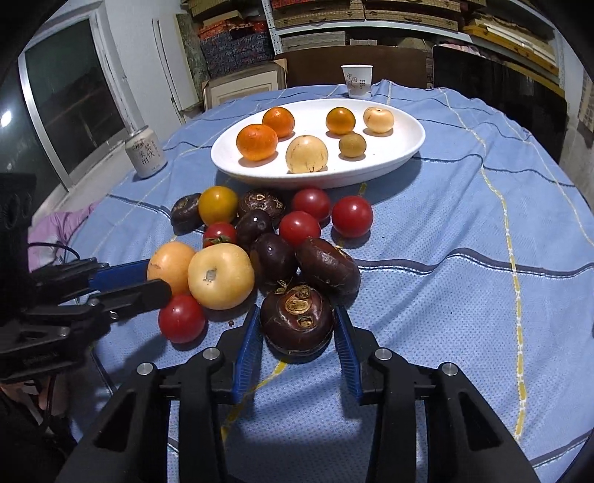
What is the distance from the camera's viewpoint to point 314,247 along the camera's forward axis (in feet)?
0.397

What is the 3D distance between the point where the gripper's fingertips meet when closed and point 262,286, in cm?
3.3

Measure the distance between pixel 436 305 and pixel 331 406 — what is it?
0.083 metres

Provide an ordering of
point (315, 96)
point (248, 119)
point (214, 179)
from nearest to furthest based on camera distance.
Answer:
point (214, 179)
point (248, 119)
point (315, 96)

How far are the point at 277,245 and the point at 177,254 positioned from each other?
0.068 m

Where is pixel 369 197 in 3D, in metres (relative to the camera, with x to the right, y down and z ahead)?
(0.063, -0.049, 0.192)

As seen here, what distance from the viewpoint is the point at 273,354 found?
0.119 metres

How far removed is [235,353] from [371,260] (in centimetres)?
10.7

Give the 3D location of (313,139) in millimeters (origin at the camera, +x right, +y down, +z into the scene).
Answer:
(14, -104, 191)

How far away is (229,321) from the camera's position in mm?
137

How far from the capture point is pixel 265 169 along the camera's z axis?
23.7 cm

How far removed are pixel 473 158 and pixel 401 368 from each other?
26.0 centimetres

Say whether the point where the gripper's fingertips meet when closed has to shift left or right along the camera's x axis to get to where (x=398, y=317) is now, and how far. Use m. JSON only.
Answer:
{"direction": "right", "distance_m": 0.055}

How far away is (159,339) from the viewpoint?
0.440 ft

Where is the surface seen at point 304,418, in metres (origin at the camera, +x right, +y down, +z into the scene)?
(0.003, 0.082, 0.092)

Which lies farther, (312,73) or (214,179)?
(312,73)

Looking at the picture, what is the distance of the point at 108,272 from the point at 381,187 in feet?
0.778

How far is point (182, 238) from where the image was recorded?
202 mm

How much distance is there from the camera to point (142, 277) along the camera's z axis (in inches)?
5.39

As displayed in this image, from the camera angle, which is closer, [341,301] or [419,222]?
[341,301]

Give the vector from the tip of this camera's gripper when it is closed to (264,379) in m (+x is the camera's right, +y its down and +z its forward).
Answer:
(-0.020, 0.032, -0.020)

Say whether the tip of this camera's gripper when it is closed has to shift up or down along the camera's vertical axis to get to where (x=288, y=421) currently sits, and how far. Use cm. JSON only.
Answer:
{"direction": "down", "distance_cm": 4.8}

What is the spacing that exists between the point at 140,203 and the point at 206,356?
311mm

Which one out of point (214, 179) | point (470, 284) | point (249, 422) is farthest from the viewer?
point (214, 179)

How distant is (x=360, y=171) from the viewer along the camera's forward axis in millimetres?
161

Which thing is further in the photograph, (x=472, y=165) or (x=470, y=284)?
(x=472, y=165)

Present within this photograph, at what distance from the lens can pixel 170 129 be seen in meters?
1.195
